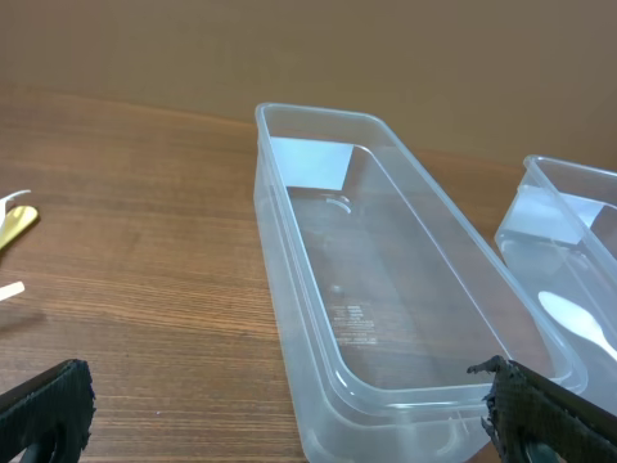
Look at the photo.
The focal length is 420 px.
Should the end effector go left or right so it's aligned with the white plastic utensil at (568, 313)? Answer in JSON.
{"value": "right"}
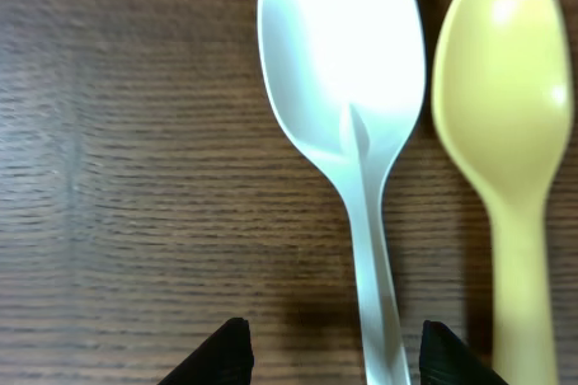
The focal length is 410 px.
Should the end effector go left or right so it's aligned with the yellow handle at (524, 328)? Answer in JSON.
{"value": "right"}
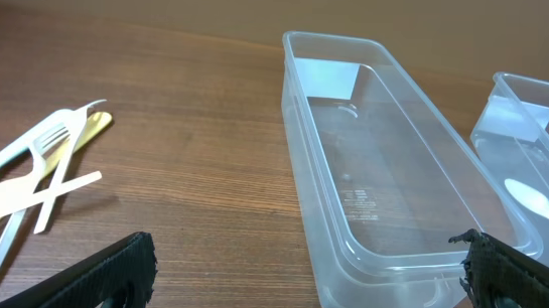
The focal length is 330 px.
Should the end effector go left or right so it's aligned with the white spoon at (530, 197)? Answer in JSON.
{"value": "right"}
